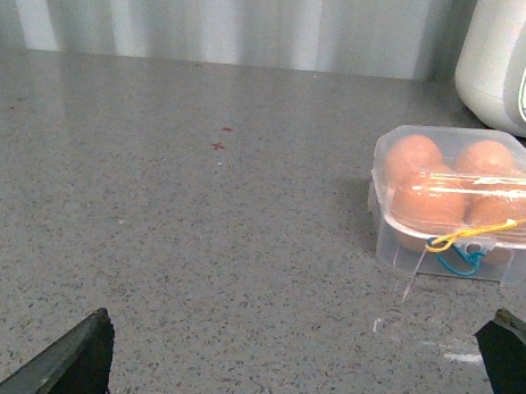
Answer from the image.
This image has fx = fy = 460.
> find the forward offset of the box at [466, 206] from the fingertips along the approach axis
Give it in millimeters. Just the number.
153
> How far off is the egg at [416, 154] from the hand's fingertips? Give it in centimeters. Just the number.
22.5
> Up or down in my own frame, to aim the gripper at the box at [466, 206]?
down
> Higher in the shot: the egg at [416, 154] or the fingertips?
the egg at [416, 154]
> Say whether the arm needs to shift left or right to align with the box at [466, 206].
right
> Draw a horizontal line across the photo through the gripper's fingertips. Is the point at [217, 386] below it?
yes
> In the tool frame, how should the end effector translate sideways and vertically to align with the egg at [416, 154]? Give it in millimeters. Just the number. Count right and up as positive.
[96, -35]
